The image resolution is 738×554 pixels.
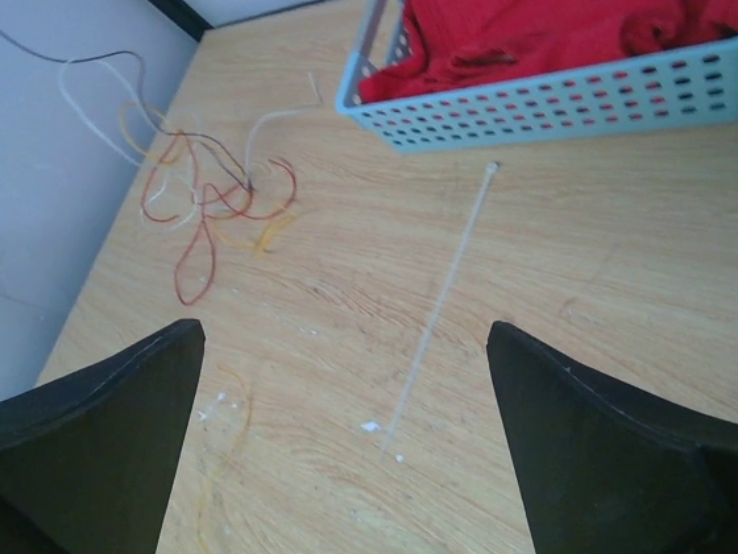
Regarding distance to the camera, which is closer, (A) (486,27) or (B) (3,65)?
(A) (486,27)

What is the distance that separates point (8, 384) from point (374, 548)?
2.306 feet

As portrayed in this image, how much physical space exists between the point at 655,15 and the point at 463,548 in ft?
1.131

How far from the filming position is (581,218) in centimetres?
35.7

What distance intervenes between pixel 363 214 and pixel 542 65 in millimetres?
209

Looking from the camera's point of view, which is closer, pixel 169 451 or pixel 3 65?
pixel 169 451

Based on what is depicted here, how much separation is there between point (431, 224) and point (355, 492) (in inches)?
8.67

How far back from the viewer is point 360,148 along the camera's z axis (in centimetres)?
51.7

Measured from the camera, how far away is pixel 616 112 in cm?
33.4

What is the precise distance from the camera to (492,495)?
32.7cm

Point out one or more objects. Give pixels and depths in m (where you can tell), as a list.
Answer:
- zip tie (440, 300)
- basket (529, 98): 0.341 m

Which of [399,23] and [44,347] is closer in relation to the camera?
[399,23]

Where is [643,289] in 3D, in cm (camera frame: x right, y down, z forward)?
(17.2, 0.8, 31.8)

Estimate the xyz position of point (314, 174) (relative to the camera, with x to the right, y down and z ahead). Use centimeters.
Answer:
(-5.7, -10.9, 54.4)

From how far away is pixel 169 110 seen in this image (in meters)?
0.814

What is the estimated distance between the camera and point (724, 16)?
0.867ft

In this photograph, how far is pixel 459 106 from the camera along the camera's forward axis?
0.370 m

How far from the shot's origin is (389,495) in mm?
367
